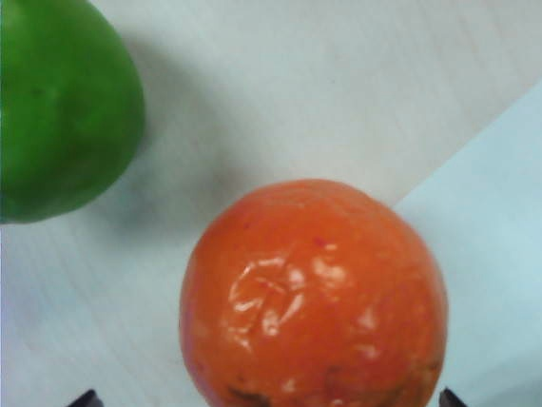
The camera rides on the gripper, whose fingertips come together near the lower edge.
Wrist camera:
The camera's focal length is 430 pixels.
Relative to the gripper, where exactly is the white paper sheet at column 512, row 216: left/right, above/below, ahead/behind? No need to be exact. Spell it out. right by eight centimetres, then up by zero centimetres, then forward by eight centimetres
